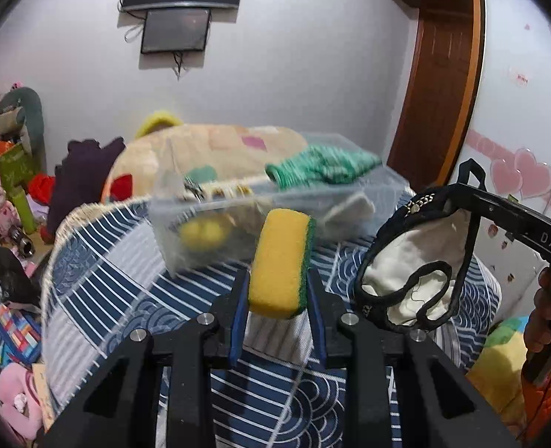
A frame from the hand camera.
Of the pair the spot at x=273, y=109 and the black-trimmed white fabric pouch near x=411, y=271, the one farther out is the spot at x=273, y=109.
Of the pair the green knitted cloth near x=321, y=164 and the spot at x=173, y=309, the one farther out is the green knitted cloth near x=321, y=164.
Of the pair the spot at x=343, y=363 and the spot at x=214, y=71, the one farther out is the spot at x=214, y=71.
